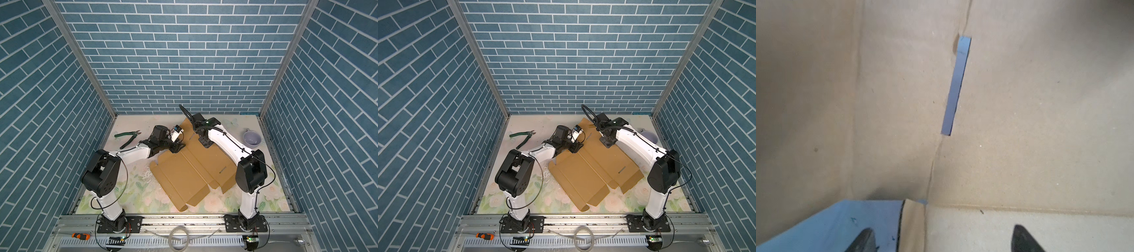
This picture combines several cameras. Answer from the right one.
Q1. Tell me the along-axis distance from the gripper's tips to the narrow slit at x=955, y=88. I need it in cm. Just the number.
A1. 7.1

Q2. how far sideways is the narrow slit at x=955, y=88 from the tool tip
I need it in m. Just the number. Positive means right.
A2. 0.011

